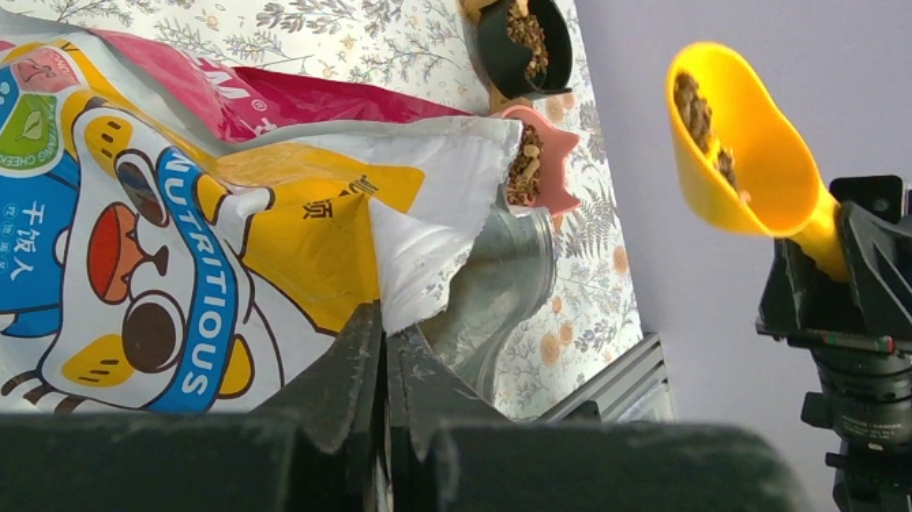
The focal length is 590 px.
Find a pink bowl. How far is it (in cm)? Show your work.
Location: (551, 191)
Endpoints: (528, 108), (569, 210)
Apparent size = √((569 - 528)² + (210 - 108)²) = 110 px
Physical size ≈ 11.9 cm
Depth = focal length × physical size / apparent size = 590 × 11.9 / 110 = 63.8 cm
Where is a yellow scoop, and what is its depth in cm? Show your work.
Location: (791, 207)
Endpoints: (694, 211), (802, 140)
Apparent size = √((802 - 694)² + (211 - 140)²) = 129 px
Physical size ≈ 6.4 cm
Depth = focal length × physical size / apparent size = 590 × 6.4 / 129 = 29.3 cm
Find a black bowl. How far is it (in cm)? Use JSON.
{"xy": [506, 57], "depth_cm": 63.0}
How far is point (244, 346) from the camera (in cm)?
16.3
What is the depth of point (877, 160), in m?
0.654
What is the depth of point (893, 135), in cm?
63.9
